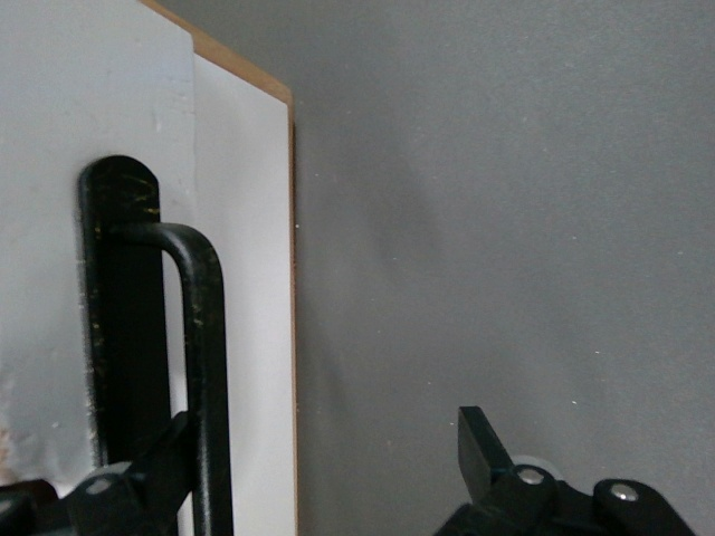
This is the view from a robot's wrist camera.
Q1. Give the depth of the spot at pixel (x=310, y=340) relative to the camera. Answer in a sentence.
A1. In camera coordinates, the spot at pixel (x=310, y=340) has a depth of 29.8 cm.

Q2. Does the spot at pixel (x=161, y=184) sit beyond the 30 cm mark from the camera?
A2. No.

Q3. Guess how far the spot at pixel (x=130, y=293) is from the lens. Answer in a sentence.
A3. In camera coordinates, the spot at pixel (x=130, y=293) has a depth of 14.7 cm.

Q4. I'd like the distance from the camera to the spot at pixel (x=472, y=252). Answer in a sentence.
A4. The distance from the camera to the spot at pixel (x=472, y=252) is 25.8 cm.

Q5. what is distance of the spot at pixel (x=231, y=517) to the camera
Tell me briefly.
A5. The depth of the spot at pixel (x=231, y=517) is 13.3 cm.

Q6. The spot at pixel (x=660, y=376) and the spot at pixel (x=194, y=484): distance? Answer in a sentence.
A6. Measured point to point, the spot at pixel (x=660, y=376) and the spot at pixel (x=194, y=484) are 23.7 cm apart.

